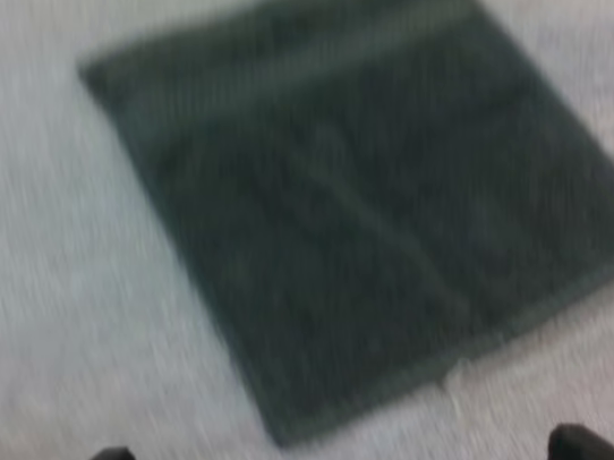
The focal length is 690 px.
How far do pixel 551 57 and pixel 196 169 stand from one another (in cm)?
22.3

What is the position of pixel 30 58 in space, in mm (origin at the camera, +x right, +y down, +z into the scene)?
(-151, -94, 381)

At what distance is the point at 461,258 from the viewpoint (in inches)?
14.99

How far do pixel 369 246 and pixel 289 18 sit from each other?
145 millimetres

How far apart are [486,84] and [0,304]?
29.4 cm

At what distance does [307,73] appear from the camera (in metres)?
0.403

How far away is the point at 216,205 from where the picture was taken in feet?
1.221

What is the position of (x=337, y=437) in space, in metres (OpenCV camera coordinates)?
(0.015, 0.103, 0.341)

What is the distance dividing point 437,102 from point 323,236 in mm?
108

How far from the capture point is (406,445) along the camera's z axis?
0.343 meters

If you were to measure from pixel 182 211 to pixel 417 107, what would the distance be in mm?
149

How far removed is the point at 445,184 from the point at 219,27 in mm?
158

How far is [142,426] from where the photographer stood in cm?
32.9

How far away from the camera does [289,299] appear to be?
36.2 cm

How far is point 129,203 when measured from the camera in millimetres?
363

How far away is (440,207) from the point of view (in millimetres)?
388

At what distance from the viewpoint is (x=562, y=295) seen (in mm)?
382

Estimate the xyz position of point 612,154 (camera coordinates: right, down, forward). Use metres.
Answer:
(0.179, -0.044, 0.409)
